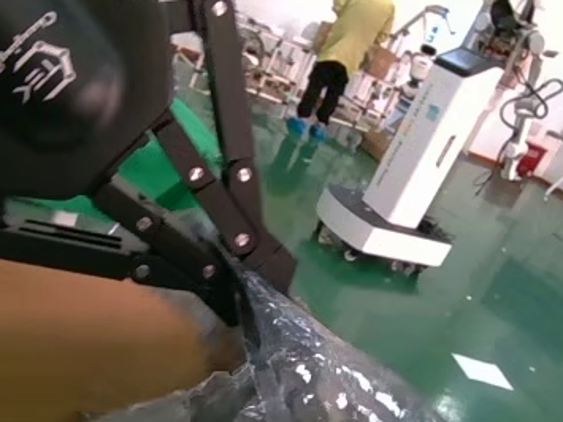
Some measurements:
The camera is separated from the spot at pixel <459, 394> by 2.4 meters.
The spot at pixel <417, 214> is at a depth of 3.2 meters.
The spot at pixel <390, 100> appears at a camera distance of 5.5 meters.
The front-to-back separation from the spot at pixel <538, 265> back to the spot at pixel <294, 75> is 0.8 meters.
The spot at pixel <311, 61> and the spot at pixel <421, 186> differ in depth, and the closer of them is the spot at pixel <421, 186>.
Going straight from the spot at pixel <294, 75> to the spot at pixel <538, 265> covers 2.5 meters.
